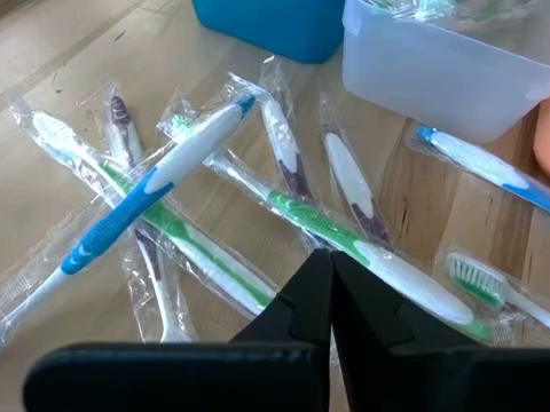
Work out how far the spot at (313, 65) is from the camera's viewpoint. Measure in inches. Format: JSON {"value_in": 10.3}
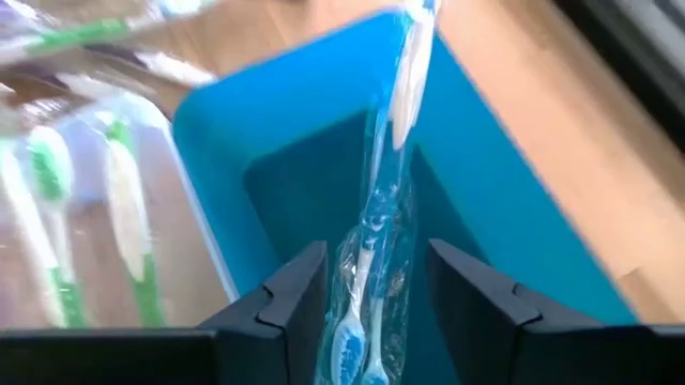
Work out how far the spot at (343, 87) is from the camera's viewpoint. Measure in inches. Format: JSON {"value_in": 7.5}
